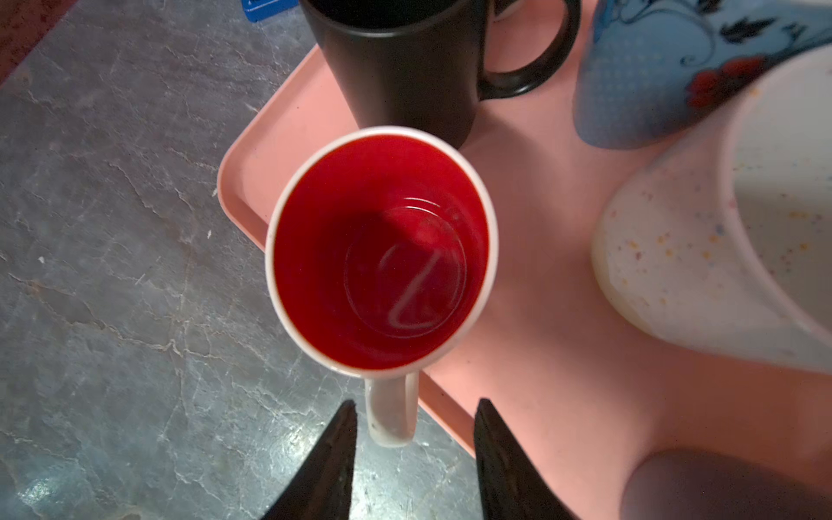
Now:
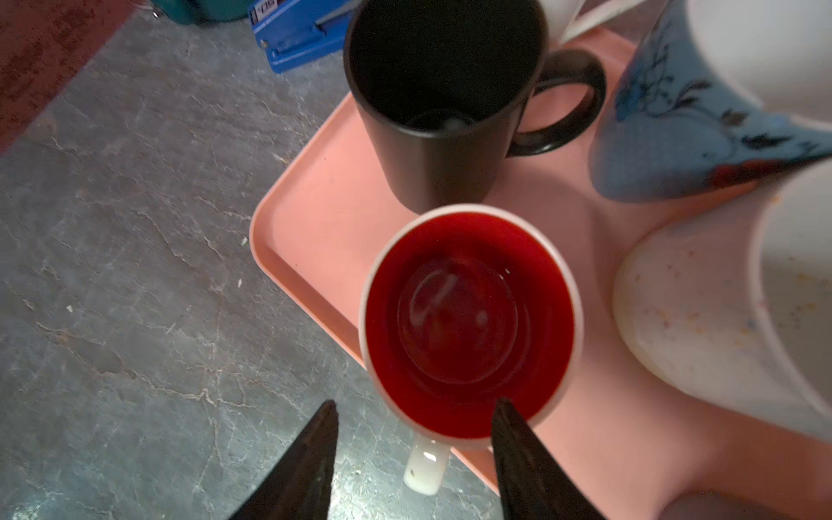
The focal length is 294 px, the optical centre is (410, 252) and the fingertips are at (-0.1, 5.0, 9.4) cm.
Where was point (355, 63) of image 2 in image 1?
out of view
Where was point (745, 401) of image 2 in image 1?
[717, 333]
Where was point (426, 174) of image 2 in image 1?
[385, 93]
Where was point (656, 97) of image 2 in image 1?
out of view
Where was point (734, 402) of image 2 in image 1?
[707, 337]
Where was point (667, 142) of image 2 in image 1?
[642, 52]
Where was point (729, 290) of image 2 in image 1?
[699, 196]
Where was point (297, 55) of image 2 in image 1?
[271, 2]
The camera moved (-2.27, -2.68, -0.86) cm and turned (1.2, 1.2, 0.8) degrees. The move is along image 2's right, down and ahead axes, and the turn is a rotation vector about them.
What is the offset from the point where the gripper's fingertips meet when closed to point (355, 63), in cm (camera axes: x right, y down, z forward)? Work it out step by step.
Same point in image 1: out of view, so can't triangulate
Estimated depth ≈ 12.3 cm
Right of the camera ≈ -2.3 cm
Down from the camera ≈ -7.4 cm
Offset = (right, down, depth) − fingertips = (-2.3, -7.4, 12.3) − (-0.1, 5.0, 9.4) = (-2.2, -12.4, 2.9) cm
Between the fingers? no
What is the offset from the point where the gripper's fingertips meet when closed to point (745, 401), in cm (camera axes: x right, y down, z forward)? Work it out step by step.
Same point in image 1: (717, 333)
Lens distortion: small
Without the rotation = (717, 333) rotated by (-1.2, -1.2, -0.8) degrees = (707, 334)
Disparity in y = 334 − 401 = -67 px
Pixels from centre = 334 − 252 = 82 px
Depth = (focal length × move down − pixels from centre × move ahead) ÷ disparity = (294 × (-2.68) − 82 × (-0.86)) ÷ (-67) = (-787.92 − (-70.52)) ÷ (-67) = -717.4 ÷ (-67) = 10.7 cm
Right of the camera ≈ 12.3 cm
Down from the camera ≈ 5.1 cm
Offset = (right, down, depth) − fingertips = (12.3, 5.1, 10.7) − (-0.1, 5.0, 9.4) = (12.4, 0.1, 1.3) cm
Between the fingers? no
